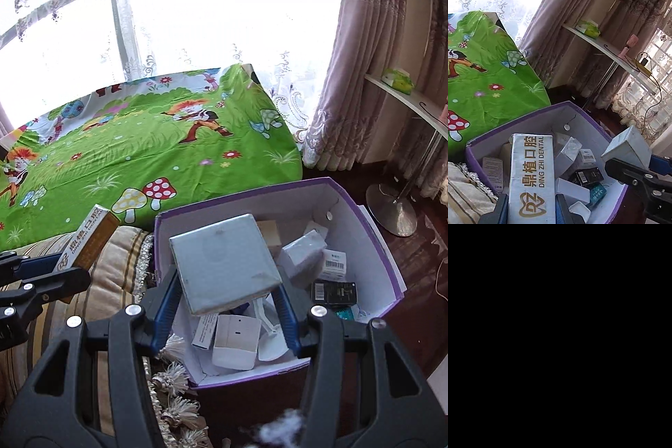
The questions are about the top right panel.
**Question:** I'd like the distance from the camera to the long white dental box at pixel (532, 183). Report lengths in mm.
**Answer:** Around 108 millimetres.

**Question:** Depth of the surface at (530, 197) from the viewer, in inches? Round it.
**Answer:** Around 4 inches.

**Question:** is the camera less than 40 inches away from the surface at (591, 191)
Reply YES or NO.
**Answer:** YES.

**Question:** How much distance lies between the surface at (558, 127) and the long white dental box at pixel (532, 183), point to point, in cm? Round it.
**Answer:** Around 40 centimetres.

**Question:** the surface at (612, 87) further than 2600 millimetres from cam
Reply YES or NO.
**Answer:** NO.

